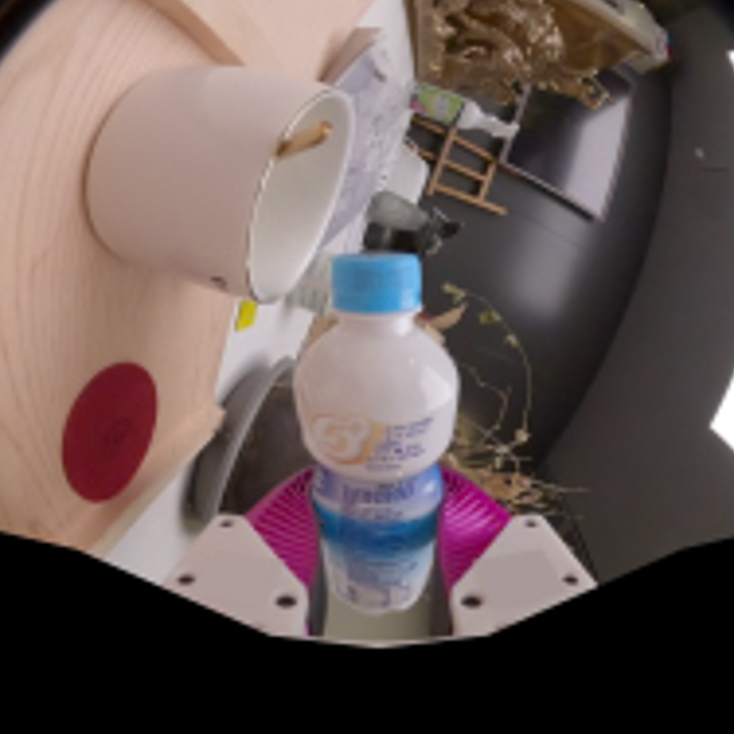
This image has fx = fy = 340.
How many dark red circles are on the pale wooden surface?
One
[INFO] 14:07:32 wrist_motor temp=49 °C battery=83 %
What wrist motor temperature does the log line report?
The log line reports a wrist motor temperature of 49 °C.
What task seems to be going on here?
Moving a plastic bottle
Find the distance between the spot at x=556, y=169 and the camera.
Approximately 5.9 feet.
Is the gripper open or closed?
Closed on an object
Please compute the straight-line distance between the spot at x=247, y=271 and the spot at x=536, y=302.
Around 8.4 feet, point to point.
